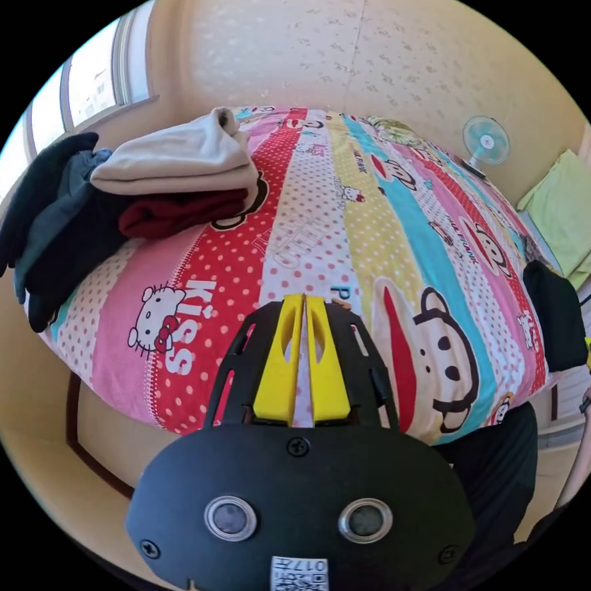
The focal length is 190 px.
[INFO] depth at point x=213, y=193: 11 inches
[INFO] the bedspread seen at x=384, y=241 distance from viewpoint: 13 inches
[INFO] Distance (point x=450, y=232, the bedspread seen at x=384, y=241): 11 inches
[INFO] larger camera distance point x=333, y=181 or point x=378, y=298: point x=333, y=181
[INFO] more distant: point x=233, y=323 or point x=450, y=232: point x=450, y=232
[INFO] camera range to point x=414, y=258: 12 inches
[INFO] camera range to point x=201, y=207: 11 inches
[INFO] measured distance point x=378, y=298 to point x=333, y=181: 13 inches
